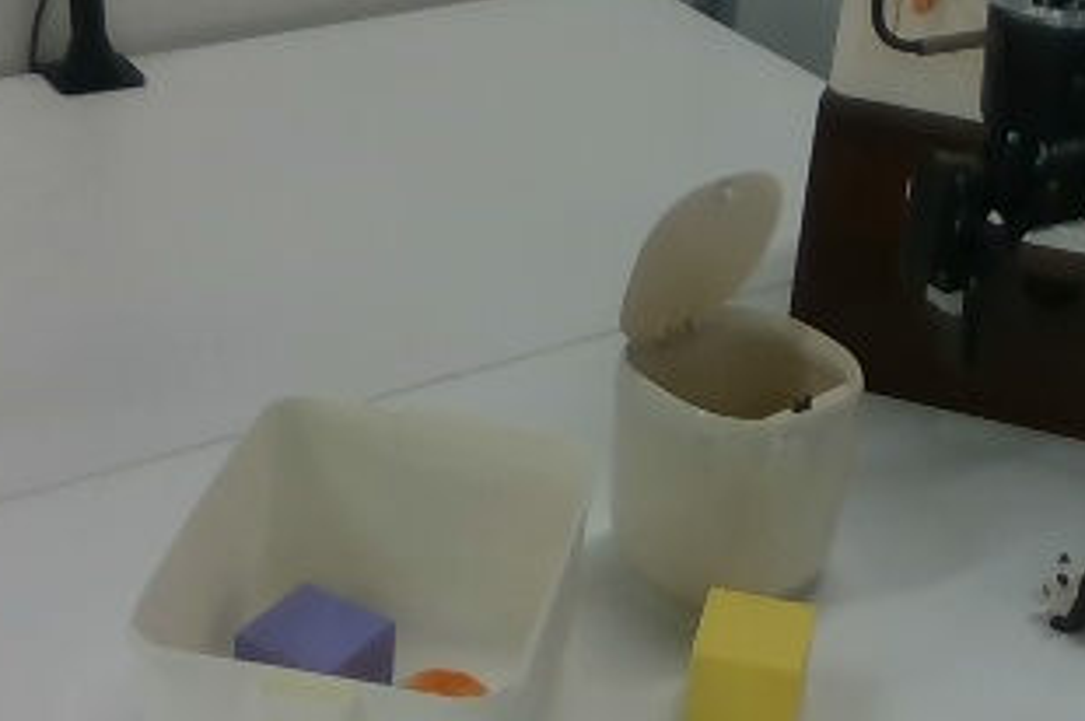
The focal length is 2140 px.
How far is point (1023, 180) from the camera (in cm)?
97.7
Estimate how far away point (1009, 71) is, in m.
0.951
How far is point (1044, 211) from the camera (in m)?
0.992
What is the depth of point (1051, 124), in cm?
94.8
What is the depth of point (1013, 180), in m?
0.975
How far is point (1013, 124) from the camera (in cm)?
95.8
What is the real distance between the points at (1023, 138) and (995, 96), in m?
0.023
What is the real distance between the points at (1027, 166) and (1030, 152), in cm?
0.7
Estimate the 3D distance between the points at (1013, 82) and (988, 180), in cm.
4.7
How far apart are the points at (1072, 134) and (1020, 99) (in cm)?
2.8
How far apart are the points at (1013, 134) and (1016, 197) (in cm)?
3.1
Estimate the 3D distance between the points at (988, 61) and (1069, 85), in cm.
4.4
